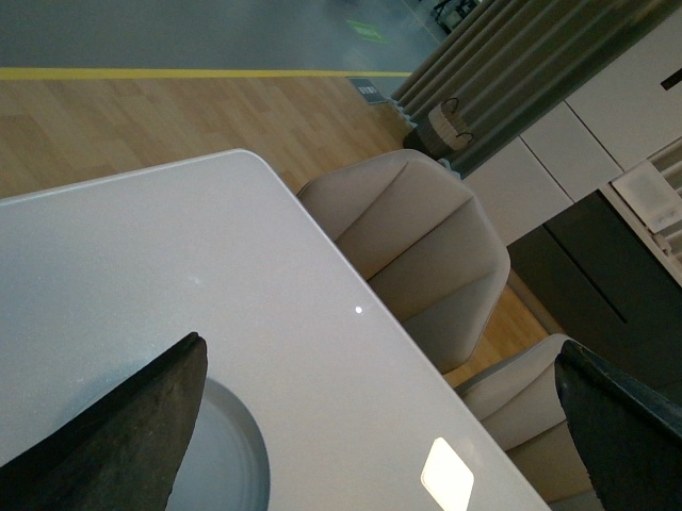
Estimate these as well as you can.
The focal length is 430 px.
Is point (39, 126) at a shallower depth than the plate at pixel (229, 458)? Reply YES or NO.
NO
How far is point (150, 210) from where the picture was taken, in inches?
22.4 inches
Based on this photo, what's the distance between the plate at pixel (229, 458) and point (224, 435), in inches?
0.9 inches
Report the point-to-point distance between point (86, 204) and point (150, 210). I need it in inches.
3.1 inches
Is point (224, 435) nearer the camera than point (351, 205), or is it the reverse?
point (224, 435)
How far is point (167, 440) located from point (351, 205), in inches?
32.0 inches
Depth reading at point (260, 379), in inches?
20.6 inches
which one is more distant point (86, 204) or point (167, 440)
point (86, 204)
